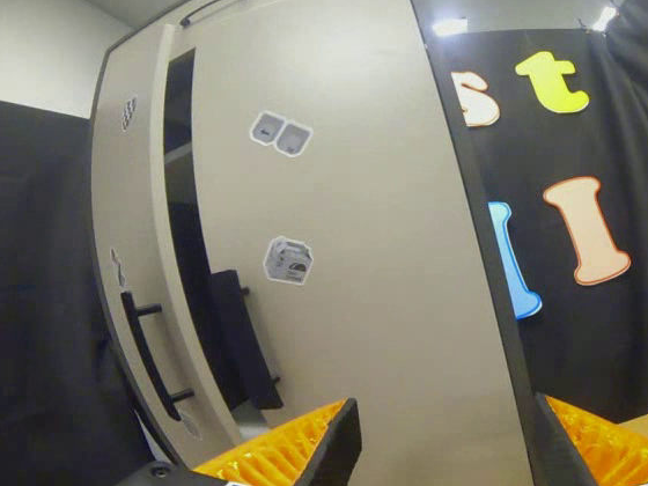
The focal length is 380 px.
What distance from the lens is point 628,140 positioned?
754mm

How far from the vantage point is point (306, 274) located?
32.1 centimetres

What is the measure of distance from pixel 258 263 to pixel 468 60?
101.0 centimetres

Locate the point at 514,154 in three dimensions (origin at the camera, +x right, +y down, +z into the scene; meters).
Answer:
(0.489, -0.274, 0.858)

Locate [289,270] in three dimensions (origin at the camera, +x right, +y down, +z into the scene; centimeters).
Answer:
(-3.1, 2.6, 32.5)

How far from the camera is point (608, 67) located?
81.7 cm

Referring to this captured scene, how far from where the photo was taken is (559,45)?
35.07 inches

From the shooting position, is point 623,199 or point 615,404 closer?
point 615,404

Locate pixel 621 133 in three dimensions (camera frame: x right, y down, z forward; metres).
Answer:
(0.831, -0.382, 0.773)

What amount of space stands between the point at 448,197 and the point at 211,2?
44.5 centimetres

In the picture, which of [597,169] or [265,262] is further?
[597,169]

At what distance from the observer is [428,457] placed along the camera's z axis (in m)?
0.29

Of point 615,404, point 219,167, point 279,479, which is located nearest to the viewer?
point 279,479

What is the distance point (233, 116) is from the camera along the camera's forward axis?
0.35 metres

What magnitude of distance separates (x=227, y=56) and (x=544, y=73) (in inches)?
39.51

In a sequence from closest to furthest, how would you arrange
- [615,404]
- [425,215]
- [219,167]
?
[425,215], [219,167], [615,404]

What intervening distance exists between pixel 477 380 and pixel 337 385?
0.12 m

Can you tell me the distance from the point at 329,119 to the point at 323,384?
26.9 cm

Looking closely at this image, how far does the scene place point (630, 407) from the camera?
63.8 centimetres

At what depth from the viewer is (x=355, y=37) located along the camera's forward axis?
1.046ft

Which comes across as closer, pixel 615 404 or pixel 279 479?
pixel 279 479

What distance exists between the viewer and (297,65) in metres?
0.33

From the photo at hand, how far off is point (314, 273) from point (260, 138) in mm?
150
